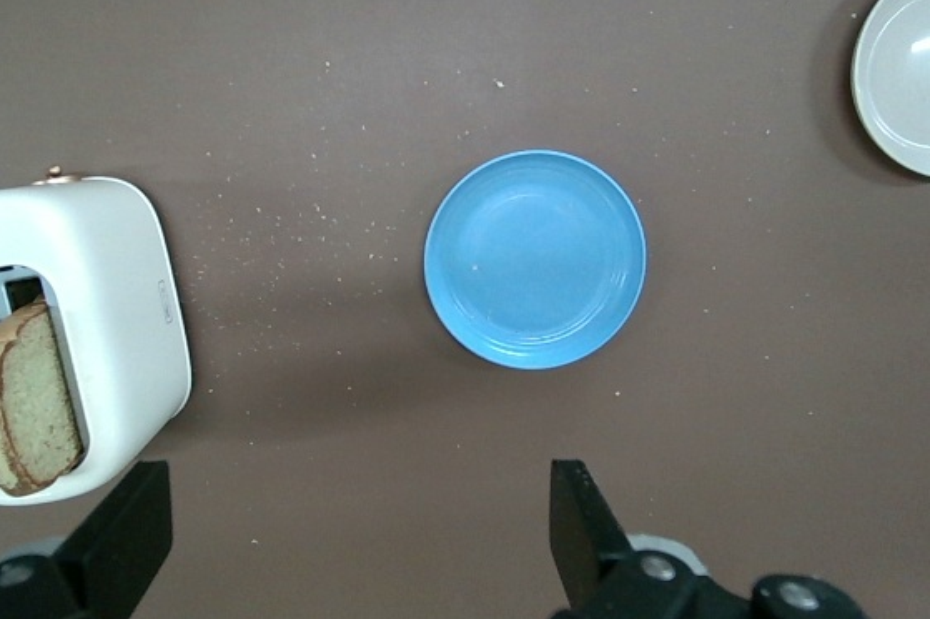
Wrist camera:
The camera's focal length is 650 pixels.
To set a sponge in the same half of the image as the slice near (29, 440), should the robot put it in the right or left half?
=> left
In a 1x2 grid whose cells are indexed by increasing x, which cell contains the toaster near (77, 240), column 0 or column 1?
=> column 0
